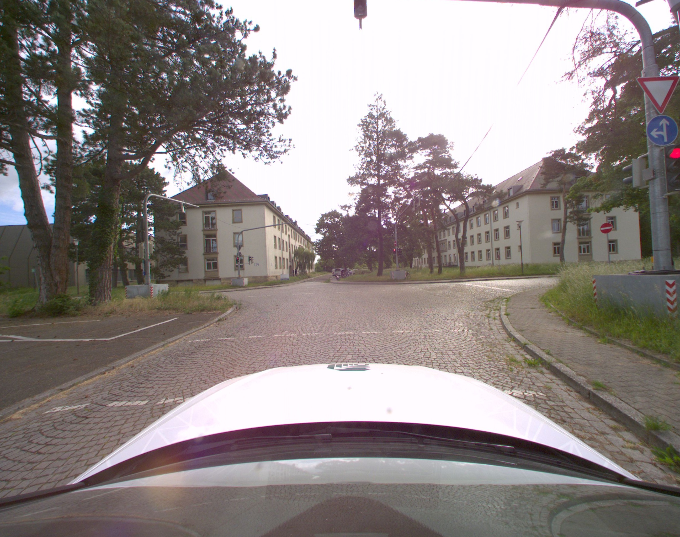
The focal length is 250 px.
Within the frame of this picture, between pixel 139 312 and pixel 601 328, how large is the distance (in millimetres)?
14043

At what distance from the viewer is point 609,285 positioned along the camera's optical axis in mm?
5371

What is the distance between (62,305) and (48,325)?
1.96 metres

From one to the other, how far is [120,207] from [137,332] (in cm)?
810

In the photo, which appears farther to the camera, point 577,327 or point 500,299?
point 500,299

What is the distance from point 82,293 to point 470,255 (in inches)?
2395

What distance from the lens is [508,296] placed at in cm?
1076

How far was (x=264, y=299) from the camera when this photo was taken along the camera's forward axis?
14596 millimetres

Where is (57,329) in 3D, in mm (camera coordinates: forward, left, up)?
(7516, 8474, -1832)

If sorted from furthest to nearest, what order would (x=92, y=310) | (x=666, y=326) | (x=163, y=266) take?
(x=163, y=266)
(x=92, y=310)
(x=666, y=326)

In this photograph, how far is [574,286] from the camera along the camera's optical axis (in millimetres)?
5614

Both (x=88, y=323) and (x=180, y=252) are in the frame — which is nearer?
(x=88, y=323)

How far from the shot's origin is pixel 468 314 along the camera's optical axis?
8033 millimetres

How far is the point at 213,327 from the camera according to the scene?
7709 mm

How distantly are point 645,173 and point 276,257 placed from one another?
4266cm

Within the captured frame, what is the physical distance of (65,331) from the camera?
288 inches

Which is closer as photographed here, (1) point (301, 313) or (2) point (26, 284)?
(1) point (301, 313)

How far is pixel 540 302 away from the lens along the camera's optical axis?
926 centimetres

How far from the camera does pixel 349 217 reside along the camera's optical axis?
3092cm

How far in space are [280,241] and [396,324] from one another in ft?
140

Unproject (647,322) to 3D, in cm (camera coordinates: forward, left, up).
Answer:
(414, -493, -89)

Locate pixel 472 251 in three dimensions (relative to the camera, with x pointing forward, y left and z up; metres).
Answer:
(56.00, -28.11, 3.47)

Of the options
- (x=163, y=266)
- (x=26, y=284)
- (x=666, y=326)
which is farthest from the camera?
(x=26, y=284)
